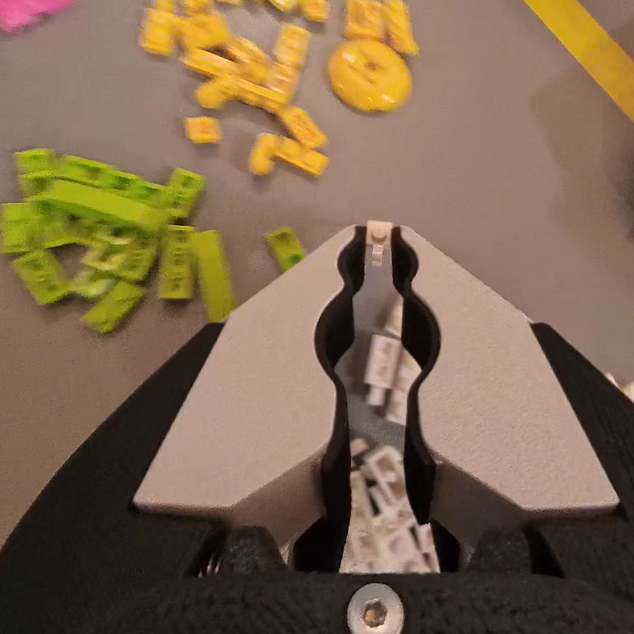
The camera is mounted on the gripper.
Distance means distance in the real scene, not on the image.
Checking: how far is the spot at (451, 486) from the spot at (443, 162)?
Estimated: 142 mm.
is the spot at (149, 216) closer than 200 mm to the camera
Yes
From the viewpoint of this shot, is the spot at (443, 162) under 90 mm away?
No
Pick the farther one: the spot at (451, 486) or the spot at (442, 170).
The spot at (442, 170) is further.
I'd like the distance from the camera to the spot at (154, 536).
It's roughly 67 mm from the lens.
